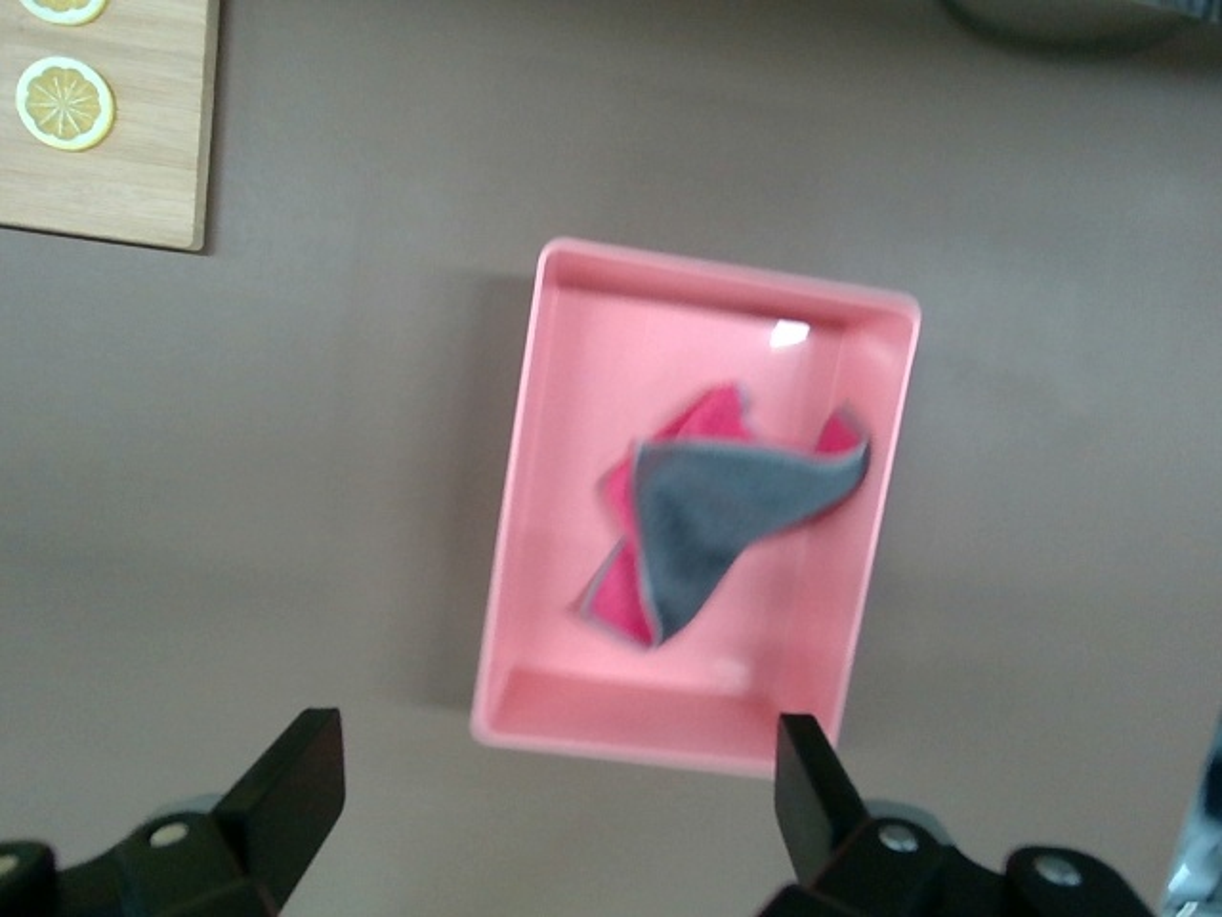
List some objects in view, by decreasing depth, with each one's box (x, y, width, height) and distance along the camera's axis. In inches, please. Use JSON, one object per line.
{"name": "pink plastic tray", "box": [472, 239, 446, 537], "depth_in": 21.8}
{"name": "pink and gray cloth", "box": [580, 384, 289, 264], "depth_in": 21.7}
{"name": "wooden cutting board", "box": [0, 0, 220, 250], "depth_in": 19.8}
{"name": "lemon slice", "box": [15, 57, 100, 94], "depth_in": 19.3}

